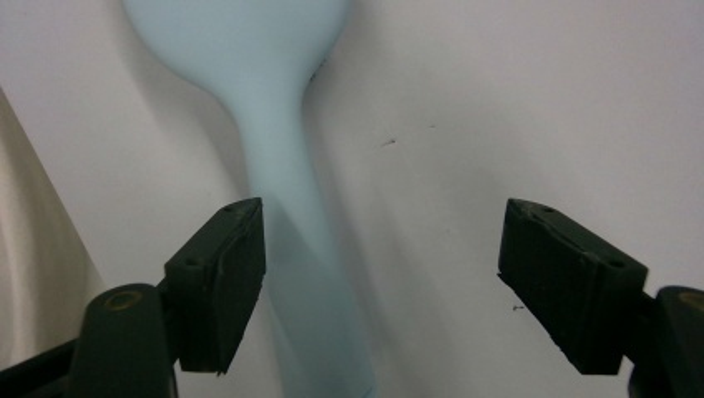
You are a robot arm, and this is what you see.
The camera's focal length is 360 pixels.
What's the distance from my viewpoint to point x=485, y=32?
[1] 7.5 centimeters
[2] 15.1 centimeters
[2] 15.1 centimeters
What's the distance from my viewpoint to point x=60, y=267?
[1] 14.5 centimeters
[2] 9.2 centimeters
[1] 14.5 centimeters
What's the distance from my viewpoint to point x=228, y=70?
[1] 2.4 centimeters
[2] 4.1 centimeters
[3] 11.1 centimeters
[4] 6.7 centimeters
[3] 11.1 centimeters
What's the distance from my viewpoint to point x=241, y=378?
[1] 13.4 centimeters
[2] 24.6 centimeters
[1] 13.4 centimeters
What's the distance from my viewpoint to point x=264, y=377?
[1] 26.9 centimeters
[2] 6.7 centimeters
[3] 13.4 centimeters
[3] 13.4 centimeters
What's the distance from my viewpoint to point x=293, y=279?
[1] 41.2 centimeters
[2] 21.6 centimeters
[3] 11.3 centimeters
[3] 11.3 centimeters
